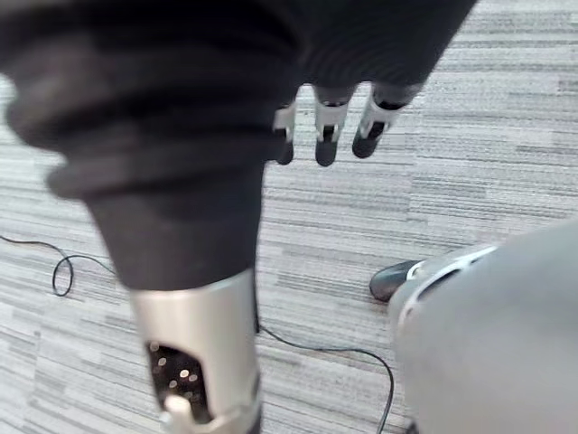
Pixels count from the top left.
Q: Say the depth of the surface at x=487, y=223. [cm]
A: about 51.7 centimetres
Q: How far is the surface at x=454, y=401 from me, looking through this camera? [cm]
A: about 15.5 centimetres
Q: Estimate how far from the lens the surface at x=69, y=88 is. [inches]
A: about 1.4 inches
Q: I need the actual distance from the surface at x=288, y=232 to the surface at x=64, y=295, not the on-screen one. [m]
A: about 0.696 metres
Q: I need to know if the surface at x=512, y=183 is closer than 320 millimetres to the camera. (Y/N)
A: N
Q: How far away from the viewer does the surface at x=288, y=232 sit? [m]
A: about 0.619 metres
